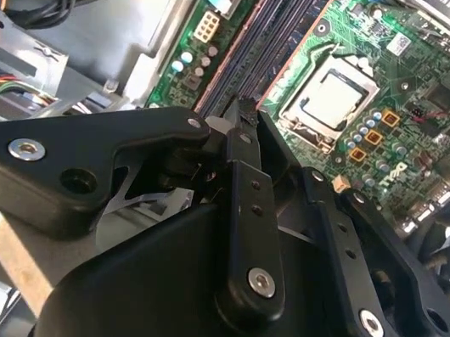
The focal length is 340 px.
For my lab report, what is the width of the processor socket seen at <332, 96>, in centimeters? ~7 cm.
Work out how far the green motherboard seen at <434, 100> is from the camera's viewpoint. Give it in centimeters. ~25 cm.
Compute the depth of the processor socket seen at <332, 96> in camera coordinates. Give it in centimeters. ~25 cm.
